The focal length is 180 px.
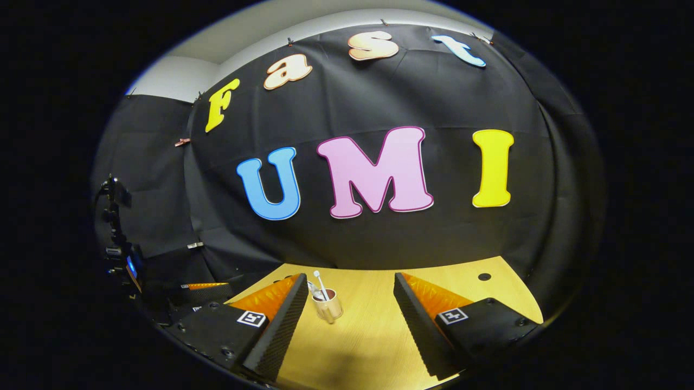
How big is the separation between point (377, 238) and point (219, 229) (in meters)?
0.79

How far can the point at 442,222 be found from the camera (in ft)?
1.76

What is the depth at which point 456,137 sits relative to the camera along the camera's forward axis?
0.44 m

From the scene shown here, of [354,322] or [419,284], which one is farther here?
[354,322]

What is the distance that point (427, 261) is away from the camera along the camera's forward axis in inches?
23.91

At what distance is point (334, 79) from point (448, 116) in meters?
0.40

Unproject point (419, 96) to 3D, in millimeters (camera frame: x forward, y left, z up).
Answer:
(430, -231, 378)

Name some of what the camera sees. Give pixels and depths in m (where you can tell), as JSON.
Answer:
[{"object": "toothbrush", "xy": [320, 283]}, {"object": "cup", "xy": [328, 307], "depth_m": 0.420}]

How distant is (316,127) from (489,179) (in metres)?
0.62

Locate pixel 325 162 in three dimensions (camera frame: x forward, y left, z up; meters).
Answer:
(0.548, 0.071, 0.139)

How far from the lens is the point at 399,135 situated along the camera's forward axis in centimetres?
48.2

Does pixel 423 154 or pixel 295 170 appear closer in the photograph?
pixel 423 154

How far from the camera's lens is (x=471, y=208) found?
0.49 metres

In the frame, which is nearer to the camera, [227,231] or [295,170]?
[295,170]

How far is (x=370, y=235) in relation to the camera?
0.61 metres

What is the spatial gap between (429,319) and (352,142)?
1.730ft

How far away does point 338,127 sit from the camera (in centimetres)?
50.9

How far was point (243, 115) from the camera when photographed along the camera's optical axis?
0.54 meters
